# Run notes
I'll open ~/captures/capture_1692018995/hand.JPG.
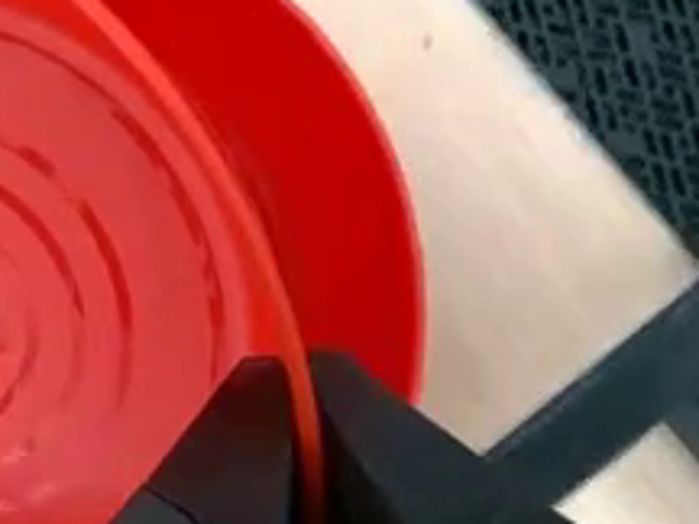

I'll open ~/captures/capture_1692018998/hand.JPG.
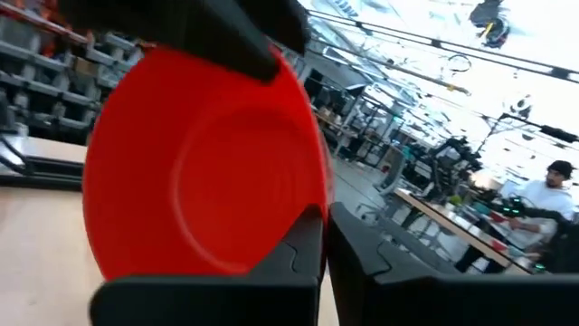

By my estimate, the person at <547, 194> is 274.8 centimetres from the camera.
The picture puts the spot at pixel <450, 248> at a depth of 280.2 centimetres.
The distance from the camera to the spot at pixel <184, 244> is 15.4 centimetres.
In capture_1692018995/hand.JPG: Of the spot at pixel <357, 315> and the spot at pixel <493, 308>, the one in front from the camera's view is the spot at pixel <357, 315>.
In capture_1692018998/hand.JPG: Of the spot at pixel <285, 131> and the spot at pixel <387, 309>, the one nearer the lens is the spot at pixel <387, 309>.
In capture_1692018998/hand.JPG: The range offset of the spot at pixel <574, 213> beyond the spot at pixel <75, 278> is 220.5 centimetres.
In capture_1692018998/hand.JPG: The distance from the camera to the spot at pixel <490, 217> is 272.5 centimetres.
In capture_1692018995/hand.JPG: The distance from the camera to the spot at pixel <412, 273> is 15.3 centimetres.
